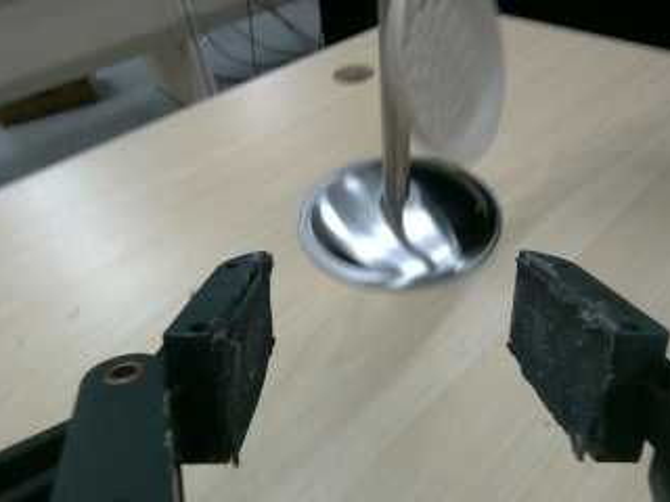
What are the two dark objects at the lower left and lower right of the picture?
Gripper fingers
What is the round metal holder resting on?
A light wooden table
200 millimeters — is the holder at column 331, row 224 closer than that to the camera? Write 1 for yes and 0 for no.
0
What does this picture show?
A robot gripper's dark fingers are open in front of a shiny round metal holder with an upright rod and a pale perforated utensil, on a light wooden table.
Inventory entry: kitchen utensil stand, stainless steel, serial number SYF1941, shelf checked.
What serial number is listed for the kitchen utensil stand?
The serial number listed is SYF1941.
